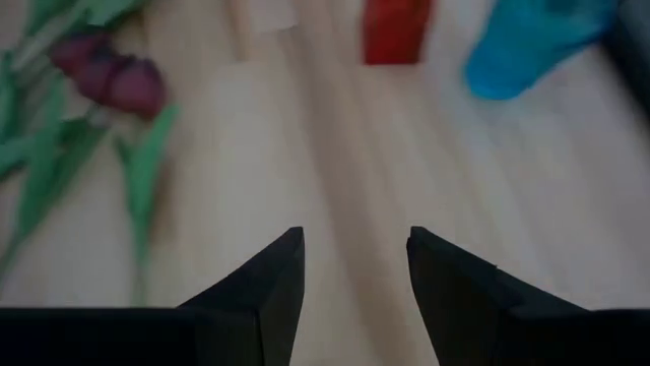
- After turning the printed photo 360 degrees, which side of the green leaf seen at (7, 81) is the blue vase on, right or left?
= right
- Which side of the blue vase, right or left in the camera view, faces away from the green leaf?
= right
